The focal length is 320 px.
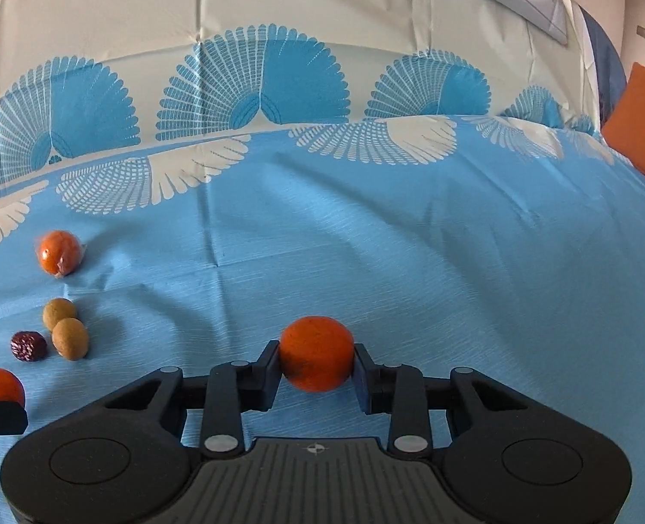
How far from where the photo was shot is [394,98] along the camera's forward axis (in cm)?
45.2

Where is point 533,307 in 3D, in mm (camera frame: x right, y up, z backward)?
(156, -32, -200)

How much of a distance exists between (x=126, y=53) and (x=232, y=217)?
0.960 ft

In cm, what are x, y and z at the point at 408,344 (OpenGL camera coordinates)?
(5.0, -4.7, -17.6)

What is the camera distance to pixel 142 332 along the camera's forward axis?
0.572 feet

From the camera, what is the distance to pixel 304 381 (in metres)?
0.120

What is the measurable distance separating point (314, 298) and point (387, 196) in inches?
5.44

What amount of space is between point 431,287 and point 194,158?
0.295 m

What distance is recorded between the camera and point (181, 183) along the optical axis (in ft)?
1.000

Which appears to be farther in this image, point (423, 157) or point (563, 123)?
point (563, 123)

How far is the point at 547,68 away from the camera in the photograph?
0.492 metres

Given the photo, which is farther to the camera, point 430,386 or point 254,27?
point 254,27

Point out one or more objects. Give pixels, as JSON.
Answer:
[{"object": "orange cushion", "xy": [635, 119]}]

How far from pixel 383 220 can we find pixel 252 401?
0.629 ft

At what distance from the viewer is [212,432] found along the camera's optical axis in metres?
0.059

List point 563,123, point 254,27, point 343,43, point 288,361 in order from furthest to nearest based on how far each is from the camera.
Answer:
point 563,123
point 343,43
point 254,27
point 288,361

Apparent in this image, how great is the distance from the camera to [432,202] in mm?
290

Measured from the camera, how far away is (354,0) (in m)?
0.352
